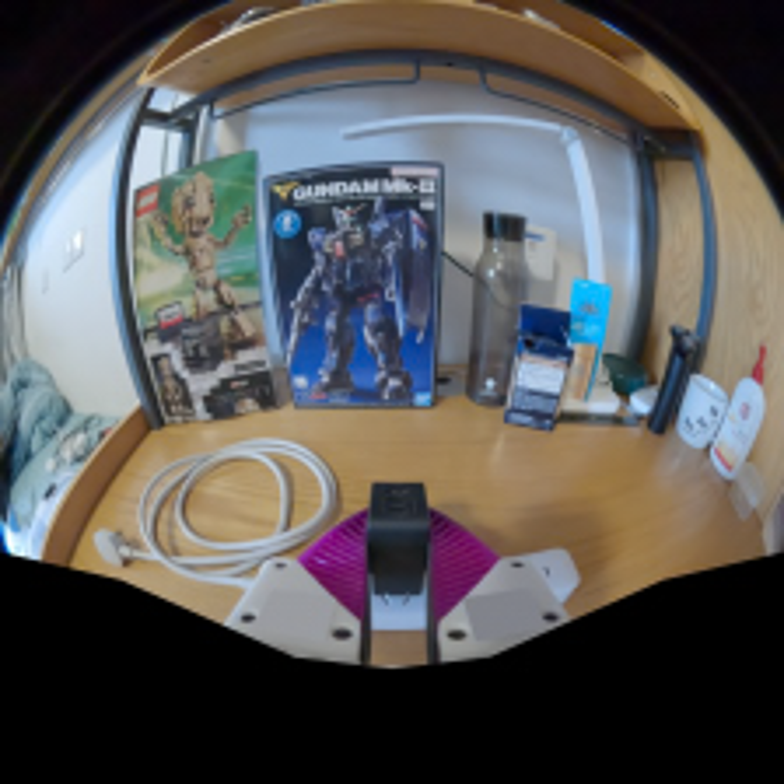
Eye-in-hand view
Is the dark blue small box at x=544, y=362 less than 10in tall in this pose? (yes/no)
Yes
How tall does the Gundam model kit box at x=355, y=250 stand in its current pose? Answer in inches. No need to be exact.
11
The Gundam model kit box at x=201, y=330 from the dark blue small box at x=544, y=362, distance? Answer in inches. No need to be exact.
17
